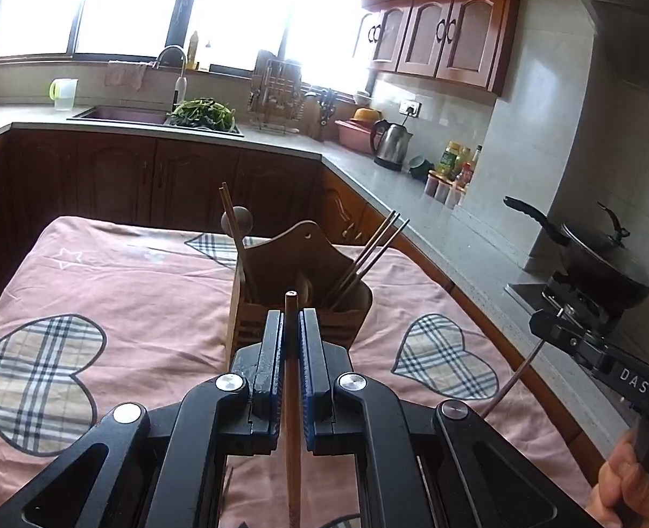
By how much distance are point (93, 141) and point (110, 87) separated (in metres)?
0.588

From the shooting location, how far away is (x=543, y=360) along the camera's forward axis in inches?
19.01

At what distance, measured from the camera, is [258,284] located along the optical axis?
1.214 feet

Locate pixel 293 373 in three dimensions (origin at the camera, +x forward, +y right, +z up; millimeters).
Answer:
(115, -11, -39)

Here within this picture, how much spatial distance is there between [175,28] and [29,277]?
5.892ft

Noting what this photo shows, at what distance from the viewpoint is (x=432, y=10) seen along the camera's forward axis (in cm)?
106.8

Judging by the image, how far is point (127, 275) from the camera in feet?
1.489

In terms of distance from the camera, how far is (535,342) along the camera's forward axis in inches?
20.33

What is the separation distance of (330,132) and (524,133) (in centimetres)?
118.9

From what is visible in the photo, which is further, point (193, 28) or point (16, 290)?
point (193, 28)

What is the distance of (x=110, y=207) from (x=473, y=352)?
1.419 m

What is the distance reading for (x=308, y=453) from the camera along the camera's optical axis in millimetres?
312

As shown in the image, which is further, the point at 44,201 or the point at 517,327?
the point at 44,201

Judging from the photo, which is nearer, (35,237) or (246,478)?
(246,478)

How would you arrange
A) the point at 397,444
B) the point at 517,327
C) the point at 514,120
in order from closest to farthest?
the point at 397,444, the point at 517,327, the point at 514,120

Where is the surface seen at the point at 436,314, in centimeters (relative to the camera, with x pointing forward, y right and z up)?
(60.7, 21.5, -9.9)

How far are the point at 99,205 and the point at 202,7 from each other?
1312 millimetres

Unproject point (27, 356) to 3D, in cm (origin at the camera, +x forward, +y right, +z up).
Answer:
(25.9, -33.6, -12.0)

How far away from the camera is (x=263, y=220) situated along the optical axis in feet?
4.910

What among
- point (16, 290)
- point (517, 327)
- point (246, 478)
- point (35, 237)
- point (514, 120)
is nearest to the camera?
point (246, 478)

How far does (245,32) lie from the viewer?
1.597m

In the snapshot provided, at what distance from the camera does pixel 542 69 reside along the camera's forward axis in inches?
28.45

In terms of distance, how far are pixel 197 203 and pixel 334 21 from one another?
1.494 meters
